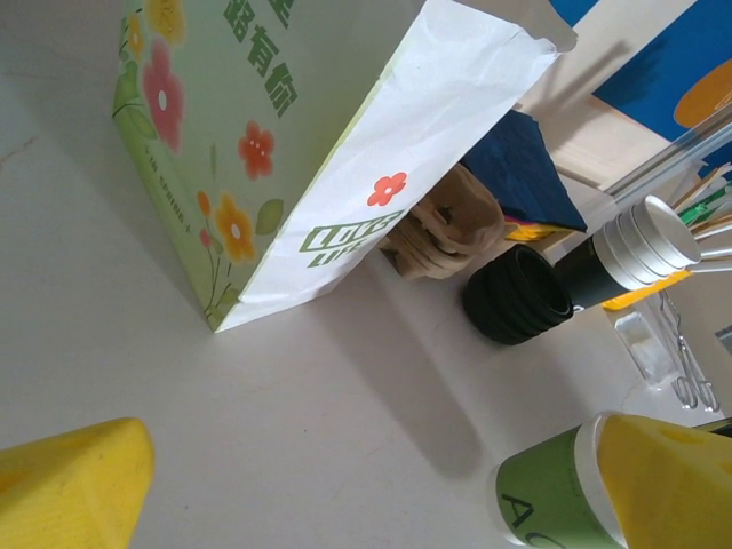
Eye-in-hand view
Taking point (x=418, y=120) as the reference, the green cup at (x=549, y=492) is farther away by 9.6 cm.
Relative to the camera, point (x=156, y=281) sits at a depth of 32.1 cm.
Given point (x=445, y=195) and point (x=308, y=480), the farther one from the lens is point (x=445, y=195).
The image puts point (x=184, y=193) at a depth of 30.1 cm.
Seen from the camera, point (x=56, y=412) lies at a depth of 25.4 cm.
